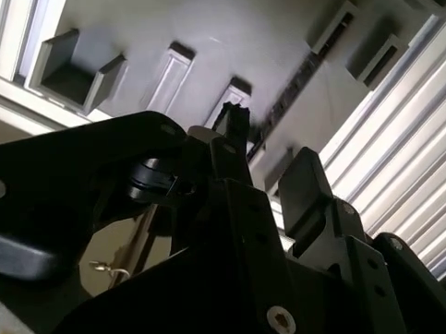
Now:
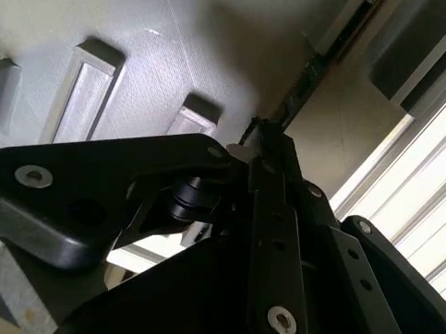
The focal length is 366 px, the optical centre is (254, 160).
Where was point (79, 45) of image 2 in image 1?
[171, 46]
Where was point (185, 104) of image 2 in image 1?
[231, 83]
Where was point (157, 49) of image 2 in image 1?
[216, 49]
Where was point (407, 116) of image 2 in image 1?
[371, 93]
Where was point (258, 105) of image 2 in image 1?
[276, 84]
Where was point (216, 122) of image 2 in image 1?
[250, 95]
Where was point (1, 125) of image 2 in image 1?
[112, 96]
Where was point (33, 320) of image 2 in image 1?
on the gripper
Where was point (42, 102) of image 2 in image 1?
[141, 82]
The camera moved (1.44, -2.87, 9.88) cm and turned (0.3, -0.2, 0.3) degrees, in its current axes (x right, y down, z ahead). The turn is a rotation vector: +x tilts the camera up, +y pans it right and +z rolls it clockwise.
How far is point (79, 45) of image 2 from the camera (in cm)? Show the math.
In image 1: (171, 46)
Lens distortion: small
Without the rotation = (171, 46) rotated by (-0.3, 0.2, -0.3) degrees = (172, 49)
Shift in x = 172 − 79 = 93 px
Pixels from centre = 172 − 254 = -82 px
Depth = (focal length × move right − pixels from centre × move ahead) ÷ shift = (366 × 1.44 − (-82) × 9.88) ÷ 93 = (527.04 − (-810.16)) ÷ 93 = 1337.2 ÷ 93 = 14.4 cm
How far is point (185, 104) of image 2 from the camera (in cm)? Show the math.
In image 1: (231, 83)
Lens distortion: small
Without the rotation = (231, 83) rotated by (-0.3, 0.2, -0.3) degrees = (232, 85)
Shift in x = 232 − 185 = 47 px
Pixels from centre = 232 − 254 = -22 px
Depth = (focal length × move right − pixels from centre × move ahead) ÷ shift = (366 × 1.44 − (-22) × 9.88) ÷ 47 = (527.04 − (-217.36)) ÷ 47 = 744.4 ÷ 47 = 15.8 cm
